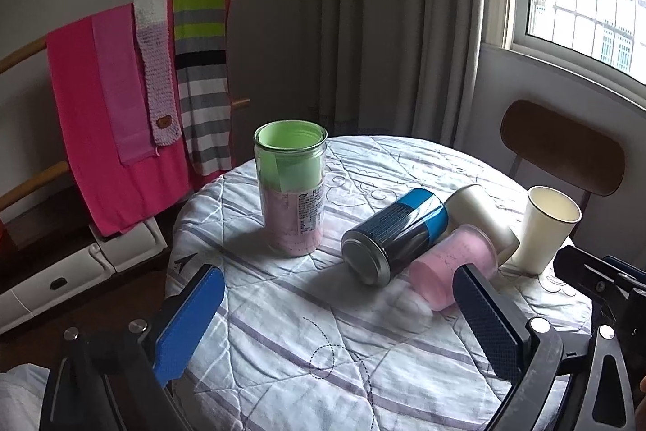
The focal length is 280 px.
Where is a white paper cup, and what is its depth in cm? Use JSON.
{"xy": [546, 230], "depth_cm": 22.1}
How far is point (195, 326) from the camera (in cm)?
7.9
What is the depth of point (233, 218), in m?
0.332
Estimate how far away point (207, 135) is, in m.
0.943
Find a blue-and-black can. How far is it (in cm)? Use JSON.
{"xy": [388, 240], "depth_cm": 23.5}
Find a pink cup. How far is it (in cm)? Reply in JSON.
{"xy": [431, 272], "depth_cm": 21.4}
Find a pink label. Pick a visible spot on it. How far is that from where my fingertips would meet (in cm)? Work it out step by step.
Where the fingertips would meet: at (337, 259), depth: about 13.1 cm
Pink label: at (291, 216), depth: about 25.7 cm
Ahead = object depth - fingertip depth = 25.7 - 13.1 = 12.6 cm
Right of the fingertips: about -4.3 cm
Down from the fingertips: about -0.8 cm
Distance = sqrt(ahead^2 + right^2 + down^2) = sqrt(12.6^2 + (-4.3)^2 + (-0.8)^2) = 13.3 cm
